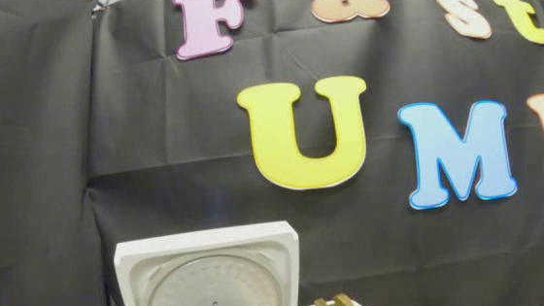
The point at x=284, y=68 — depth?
Approx. 92.9 cm
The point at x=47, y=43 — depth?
Approx. 78.1 cm
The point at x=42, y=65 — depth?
Approx. 75.5 cm
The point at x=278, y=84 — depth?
Approx. 91.6 cm
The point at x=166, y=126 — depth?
Approx. 92.8 cm
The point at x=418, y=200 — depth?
Approx. 80.8 cm
